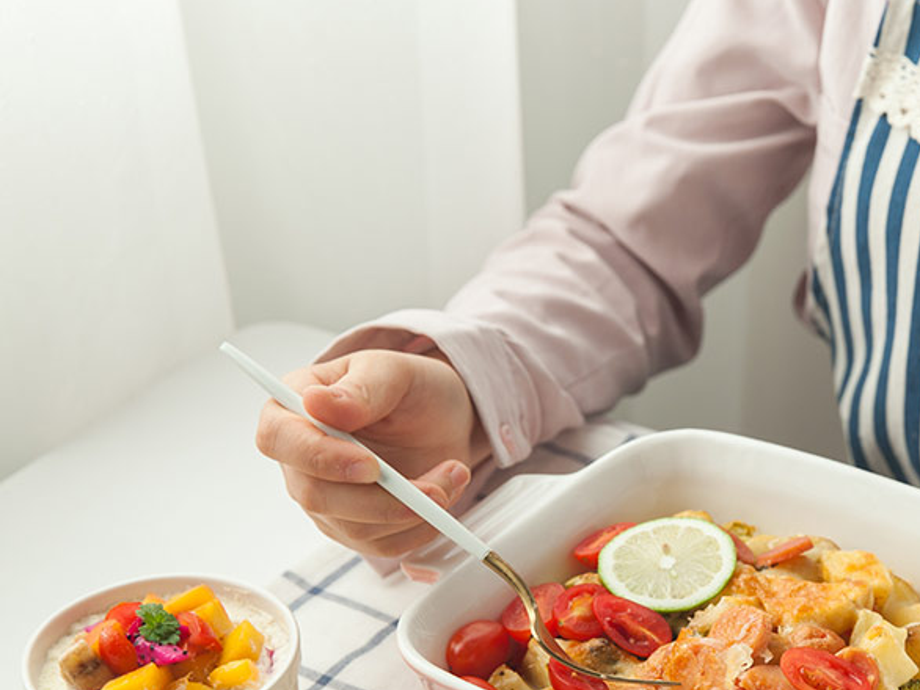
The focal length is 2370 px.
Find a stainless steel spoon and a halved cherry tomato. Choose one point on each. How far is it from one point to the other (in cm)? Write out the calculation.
Stainless steel spoon: pixel (434, 519), depth ≈ 83.5 cm
Halved cherry tomato: pixel (832, 675), depth ≈ 77.9 cm
Difference in the image plane ≈ 14.5 cm
Depth difference = 83.5 - 77.9 = 5.6 cm
Straight-line distance = √(difference in the image plane² + depth difference²) = √(14.5² + 5.6²) = 15.5 cm
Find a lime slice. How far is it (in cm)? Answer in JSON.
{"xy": [668, 563], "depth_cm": 85.0}
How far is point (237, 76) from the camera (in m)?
1.132
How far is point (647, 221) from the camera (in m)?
1.042
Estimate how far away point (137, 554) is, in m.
0.959
